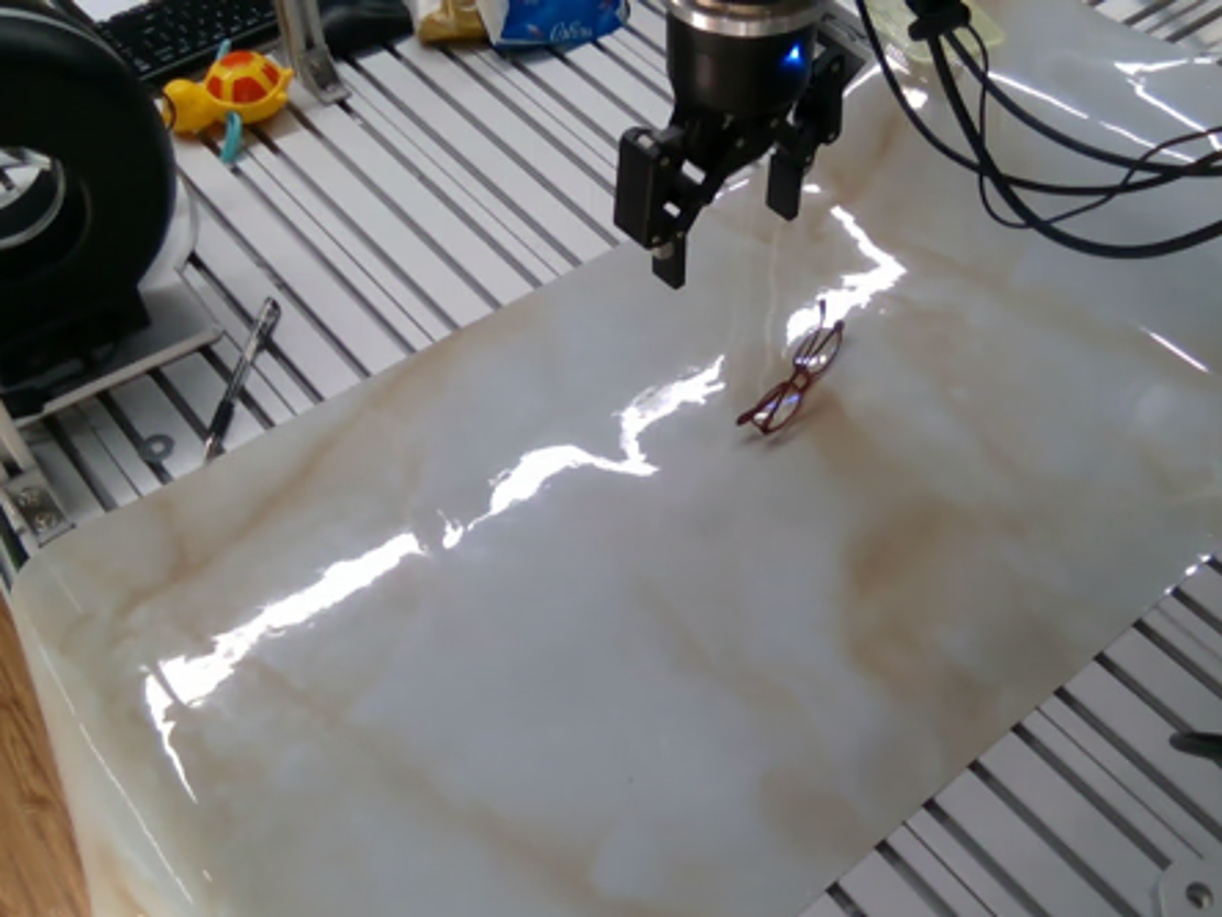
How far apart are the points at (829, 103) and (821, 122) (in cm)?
1.4
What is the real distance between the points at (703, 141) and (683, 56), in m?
0.047
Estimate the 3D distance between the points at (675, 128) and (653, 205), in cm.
4.0
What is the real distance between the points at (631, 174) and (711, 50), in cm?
7.7
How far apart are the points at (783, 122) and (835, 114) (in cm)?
5.5
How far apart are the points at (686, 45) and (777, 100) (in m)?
0.053
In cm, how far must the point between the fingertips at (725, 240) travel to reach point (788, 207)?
4.5
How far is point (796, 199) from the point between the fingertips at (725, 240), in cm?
4.9
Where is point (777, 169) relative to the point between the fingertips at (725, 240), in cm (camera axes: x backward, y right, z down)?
0.1, 3.1, -4.2
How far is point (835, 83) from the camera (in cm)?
70.5
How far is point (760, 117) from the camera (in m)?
0.679
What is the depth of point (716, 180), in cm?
67.8
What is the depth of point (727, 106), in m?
0.636
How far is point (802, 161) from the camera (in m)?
0.730
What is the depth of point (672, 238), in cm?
69.9
